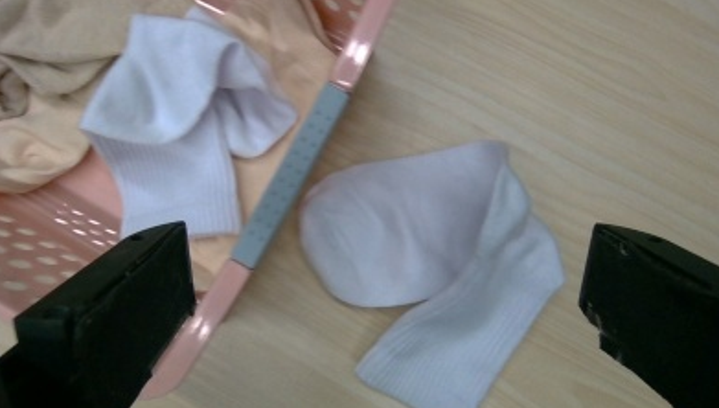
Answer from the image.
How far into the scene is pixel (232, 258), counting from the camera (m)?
I'd say 0.151 m.
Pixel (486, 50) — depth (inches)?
Pixel (486, 50) sits about 9.5 in away.
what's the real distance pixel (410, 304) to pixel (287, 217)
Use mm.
~88 mm
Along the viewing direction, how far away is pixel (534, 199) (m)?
Maybe 0.234 m.
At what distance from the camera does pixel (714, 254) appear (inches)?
9.0 in or so.
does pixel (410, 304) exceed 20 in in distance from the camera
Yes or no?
No
